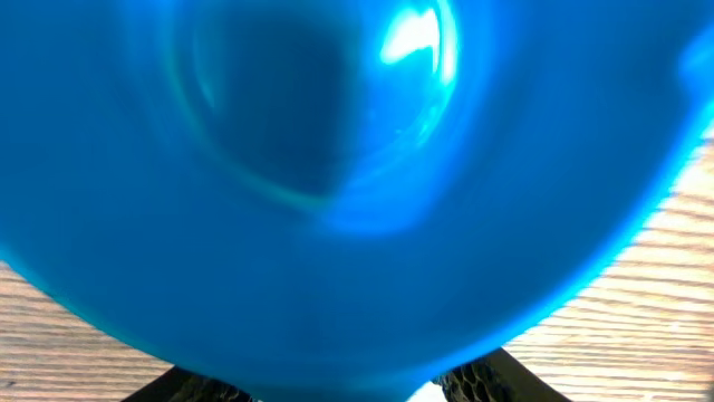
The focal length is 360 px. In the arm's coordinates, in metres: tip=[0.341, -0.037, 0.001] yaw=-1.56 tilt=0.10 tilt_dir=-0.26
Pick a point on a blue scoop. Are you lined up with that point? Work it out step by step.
Blue scoop: pixel (326, 183)
Where the gripper would land: (354, 307)
Error right in the picture ≈ -0.008 m
Error up in the picture ≈ 0.038 m
Picture right, in the arm's axes = (cos(yaw), sin(yaw)) = (cos(-1.56), sin(-1.56)) = (0.011, -1.000)
Picture up, in the arm's axes = (-sin(yaw), cos(yaw)) = (1.000, 0.011)
Move = error right * picture right + error up * picture up = -0.008 * (0.011, -1.000) + 0.038 * (1.000, 0.011) = (0.038, 0.008) m
Target = tip + move = (0.341, -0.037) + (0.038, 0.008) = (0.379, -0.029) m
Distance to move = sqrt(0.038^2 + 0.008^2) = 0.039 m
Lined up (within 0.02 m)? 0.039 >= 0.02, so no
